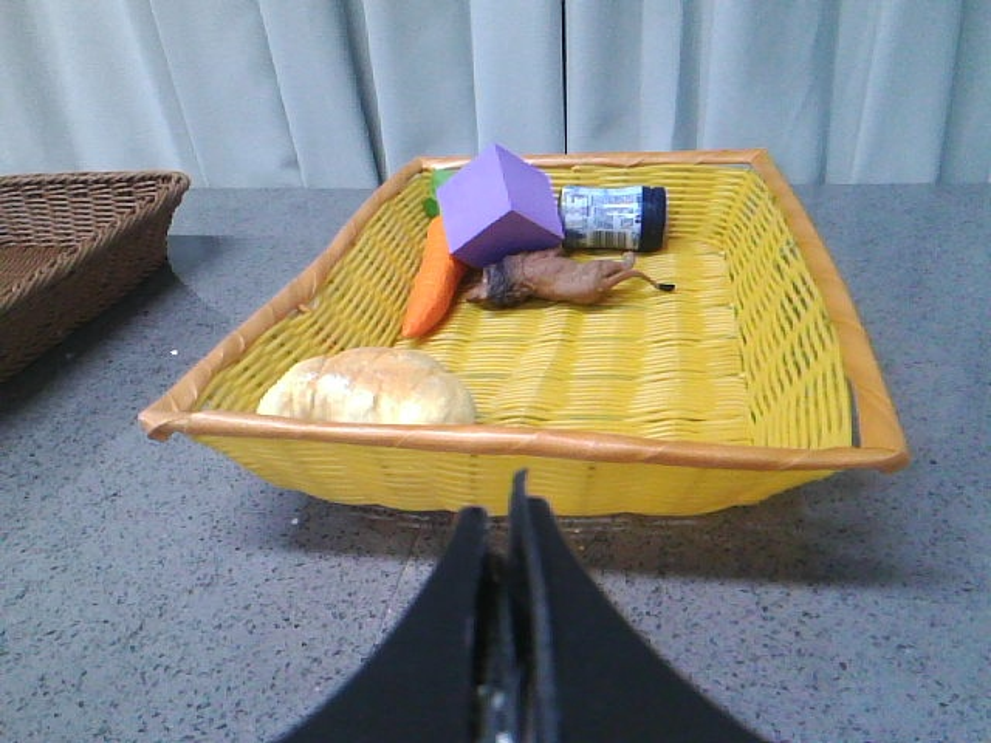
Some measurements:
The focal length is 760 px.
| the purple block near (497, 202) width, estimated | 7.8 centimetres |
| deeper of the purple block near (497, 202) and the yellow basket near (720, 393) | the purple block |
